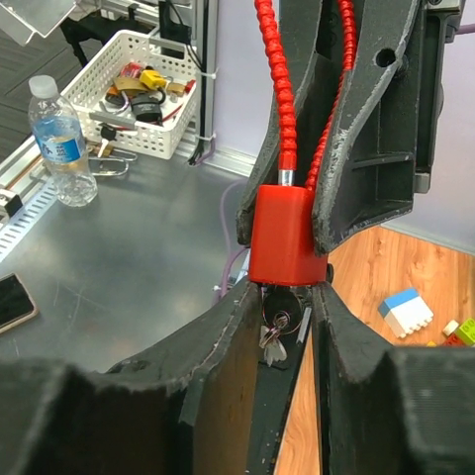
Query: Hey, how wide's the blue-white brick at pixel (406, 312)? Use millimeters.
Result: 72mm
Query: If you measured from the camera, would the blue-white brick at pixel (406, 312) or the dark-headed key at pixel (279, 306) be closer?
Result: The dark-headed key
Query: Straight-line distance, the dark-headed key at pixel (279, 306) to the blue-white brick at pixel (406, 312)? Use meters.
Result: 0.577m
